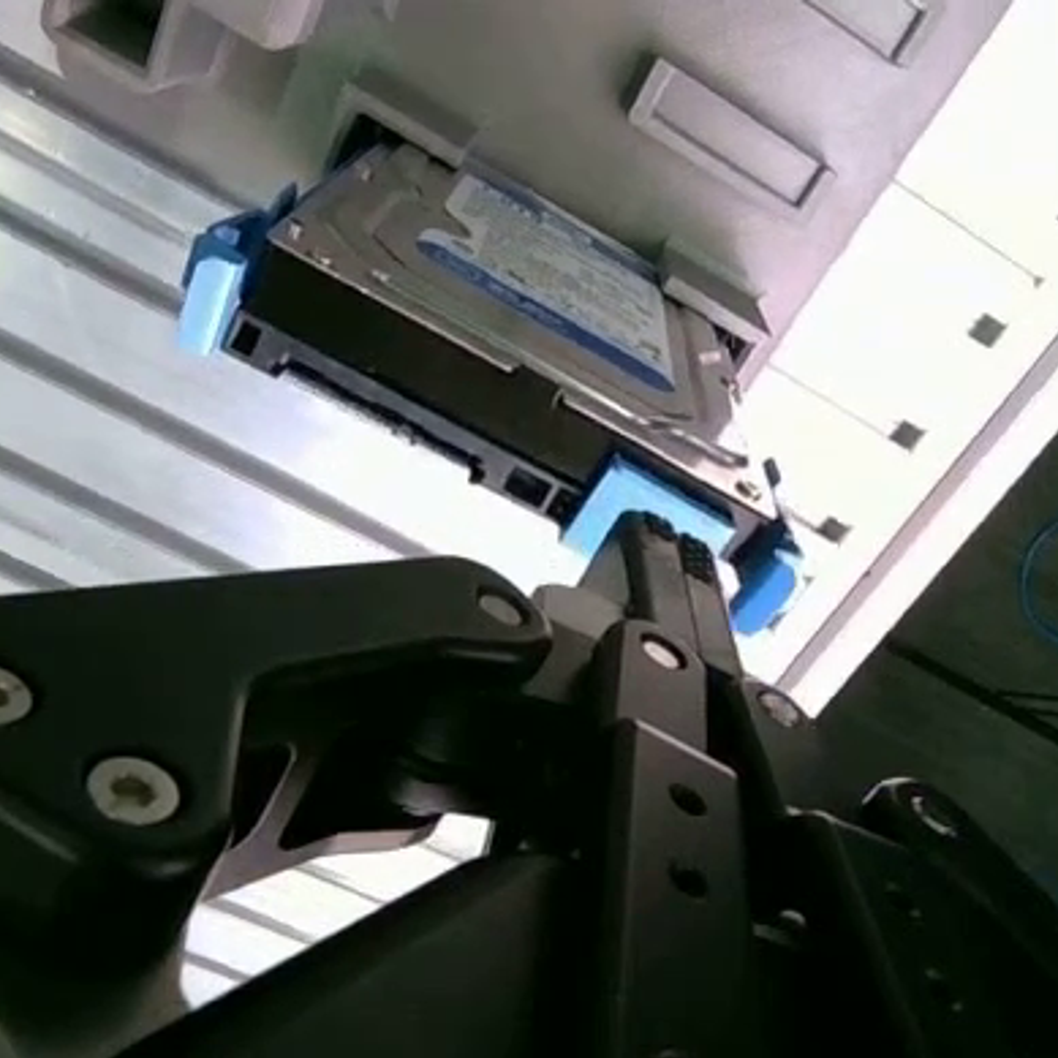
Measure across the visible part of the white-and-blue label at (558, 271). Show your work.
Real size ≈ 5.8 cm
Edge pixels: (447, 207), (668, 336)
Size in the image = √((668 - 447)² + (336 - 207)²) = 256 px
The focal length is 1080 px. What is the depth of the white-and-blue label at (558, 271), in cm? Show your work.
Distance from the camera = focal length · real size / size in the image = 1080 · 5.8 / 256 = 24.5 cm
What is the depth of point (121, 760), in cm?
7.5
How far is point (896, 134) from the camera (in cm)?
29.6
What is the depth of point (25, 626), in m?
0.08
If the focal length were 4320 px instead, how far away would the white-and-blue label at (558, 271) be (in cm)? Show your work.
Distance from the camera = focal length · real size / size in the image = 4320 · 5.8 / 256 = 97.9 cm
